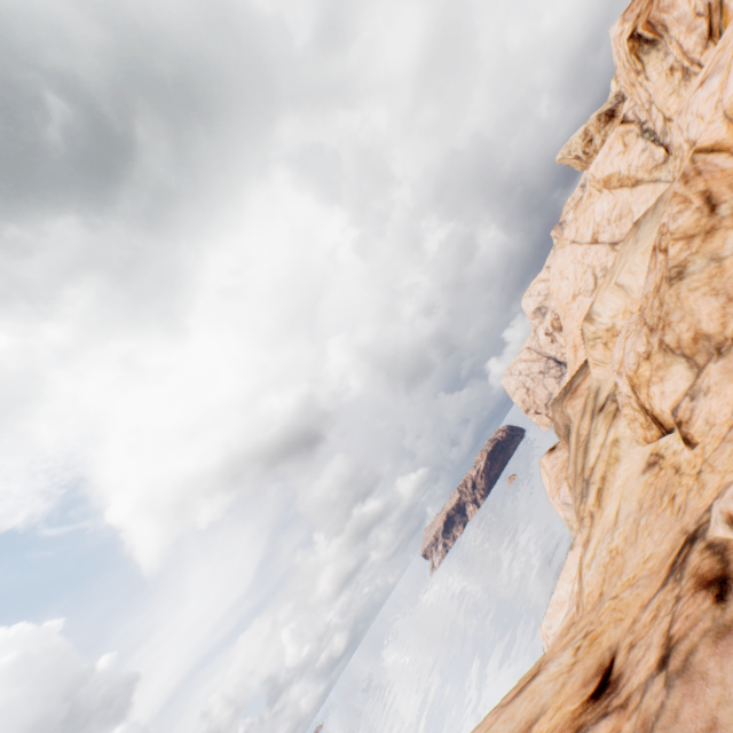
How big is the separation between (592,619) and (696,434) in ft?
12.7

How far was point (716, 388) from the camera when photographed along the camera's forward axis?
662cm

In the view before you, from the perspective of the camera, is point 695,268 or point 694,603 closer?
point 694,603

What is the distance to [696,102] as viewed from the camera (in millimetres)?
8023

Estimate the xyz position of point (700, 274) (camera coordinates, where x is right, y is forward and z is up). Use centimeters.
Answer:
(654, 718, 181)

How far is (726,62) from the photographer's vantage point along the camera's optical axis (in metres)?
7.17

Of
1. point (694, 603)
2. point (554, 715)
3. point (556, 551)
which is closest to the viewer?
point (694, 603)

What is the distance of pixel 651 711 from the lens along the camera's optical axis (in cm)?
327

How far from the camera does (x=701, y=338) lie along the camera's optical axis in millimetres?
7152

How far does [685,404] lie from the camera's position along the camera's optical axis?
728cm

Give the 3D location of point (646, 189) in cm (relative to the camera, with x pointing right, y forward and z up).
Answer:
(1385, 1812, 875)

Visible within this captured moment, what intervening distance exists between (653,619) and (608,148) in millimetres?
23074

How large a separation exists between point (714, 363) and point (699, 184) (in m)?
3.62

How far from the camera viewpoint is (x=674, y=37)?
1054 cm

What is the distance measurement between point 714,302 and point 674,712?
22.5 ft

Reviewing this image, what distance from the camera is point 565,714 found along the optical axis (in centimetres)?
459

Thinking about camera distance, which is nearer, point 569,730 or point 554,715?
point 569,730

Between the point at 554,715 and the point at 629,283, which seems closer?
the point at 554,715

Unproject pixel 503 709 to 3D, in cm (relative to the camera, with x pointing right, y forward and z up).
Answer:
(242, 649, -608)

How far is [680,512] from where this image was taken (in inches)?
233

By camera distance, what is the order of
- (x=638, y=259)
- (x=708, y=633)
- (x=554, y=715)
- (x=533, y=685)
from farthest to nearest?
1. (x=638, y=259)
2. (x=533, y=685)
3. (x=554, y=715)
4. (x=708, y=633)

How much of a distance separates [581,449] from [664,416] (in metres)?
5.03

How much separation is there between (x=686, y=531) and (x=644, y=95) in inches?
586
